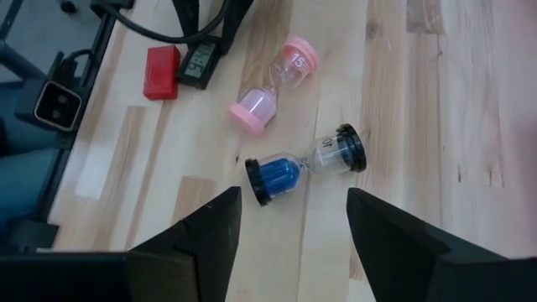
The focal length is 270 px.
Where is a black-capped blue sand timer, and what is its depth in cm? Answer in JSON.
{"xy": [334, 156], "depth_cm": 23.7}
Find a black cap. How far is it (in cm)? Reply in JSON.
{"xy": [250, 164], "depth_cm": 24.3}
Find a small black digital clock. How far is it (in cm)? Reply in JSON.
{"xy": [202, 58], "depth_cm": 30.9}
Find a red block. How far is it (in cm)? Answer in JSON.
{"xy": [163, 55], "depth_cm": 31.2}
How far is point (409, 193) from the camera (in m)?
0.254
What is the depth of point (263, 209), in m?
0.268
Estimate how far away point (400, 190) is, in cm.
25.6
